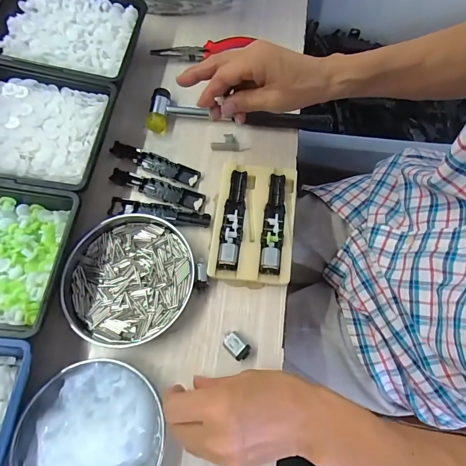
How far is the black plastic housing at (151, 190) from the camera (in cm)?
41.5
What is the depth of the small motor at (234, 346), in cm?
34.7
